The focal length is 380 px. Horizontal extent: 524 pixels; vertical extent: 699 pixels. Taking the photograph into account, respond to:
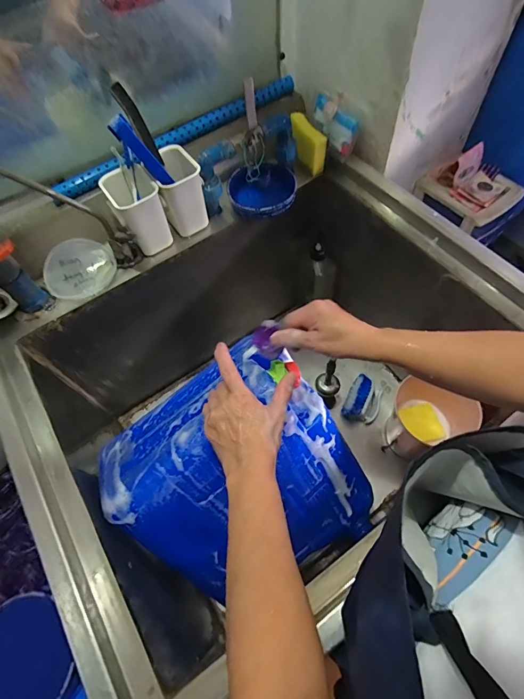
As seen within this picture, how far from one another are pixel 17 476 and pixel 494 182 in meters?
0.975

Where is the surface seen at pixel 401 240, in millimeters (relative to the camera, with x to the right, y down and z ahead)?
(241, -188, 659)

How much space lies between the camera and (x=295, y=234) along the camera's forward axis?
86.5 cm

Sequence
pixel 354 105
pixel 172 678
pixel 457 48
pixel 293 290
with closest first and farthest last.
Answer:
pixel 172 678 < pixel 457 48 < pixel 354 105 < pixel 293 290

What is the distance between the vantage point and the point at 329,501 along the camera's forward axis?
609 mm

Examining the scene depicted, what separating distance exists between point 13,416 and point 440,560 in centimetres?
51.9

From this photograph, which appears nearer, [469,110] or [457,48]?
[457,48]

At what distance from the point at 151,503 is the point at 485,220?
770 millimetres

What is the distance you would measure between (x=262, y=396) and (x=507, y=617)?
1.136 feet

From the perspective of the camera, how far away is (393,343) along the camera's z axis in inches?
16.89

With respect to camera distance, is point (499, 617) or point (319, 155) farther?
point (319, 155)

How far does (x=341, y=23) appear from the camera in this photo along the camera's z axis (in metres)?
0.602

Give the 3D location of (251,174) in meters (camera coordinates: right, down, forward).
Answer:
(-0.020, -0.319, 0.695)

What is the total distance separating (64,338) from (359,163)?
24.02 inches

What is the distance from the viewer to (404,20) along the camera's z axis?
518mm

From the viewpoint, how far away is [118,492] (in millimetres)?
477

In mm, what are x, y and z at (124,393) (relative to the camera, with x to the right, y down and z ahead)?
(-328, 105, 912)

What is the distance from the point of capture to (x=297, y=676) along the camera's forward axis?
271 millimetres

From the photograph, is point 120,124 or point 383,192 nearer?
point 120,124

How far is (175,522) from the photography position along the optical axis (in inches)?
19.56

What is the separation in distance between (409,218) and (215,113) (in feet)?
1.288

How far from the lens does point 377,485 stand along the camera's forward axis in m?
0.829

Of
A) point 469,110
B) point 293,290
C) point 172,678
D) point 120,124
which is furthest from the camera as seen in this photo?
point 293,290
